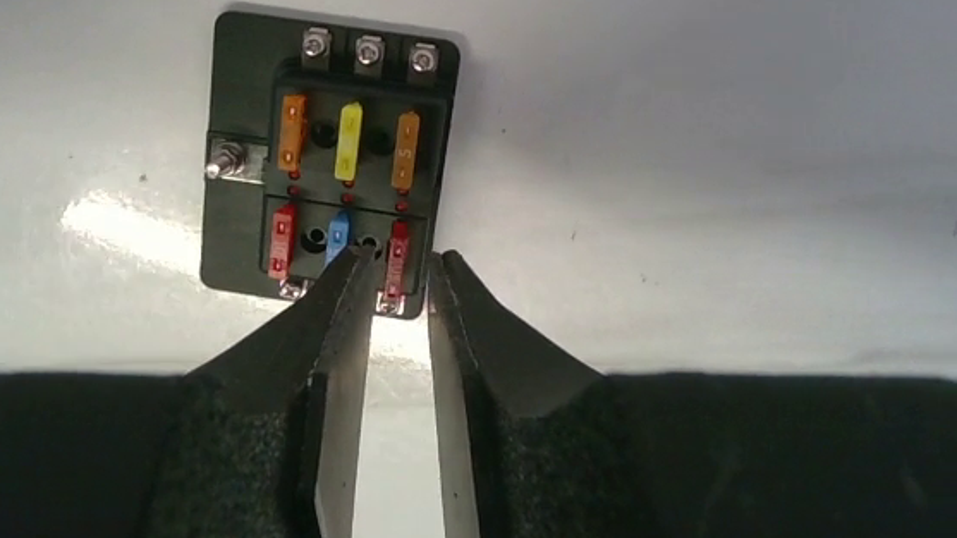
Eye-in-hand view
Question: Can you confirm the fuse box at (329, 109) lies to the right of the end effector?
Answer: no

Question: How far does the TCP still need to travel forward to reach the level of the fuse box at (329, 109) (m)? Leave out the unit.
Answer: 0.045

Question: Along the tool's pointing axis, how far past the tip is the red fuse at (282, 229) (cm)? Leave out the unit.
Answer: 2.2

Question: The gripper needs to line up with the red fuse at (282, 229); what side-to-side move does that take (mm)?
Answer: left 28

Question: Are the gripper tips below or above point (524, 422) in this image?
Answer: above

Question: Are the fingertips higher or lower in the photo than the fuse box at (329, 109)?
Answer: lower

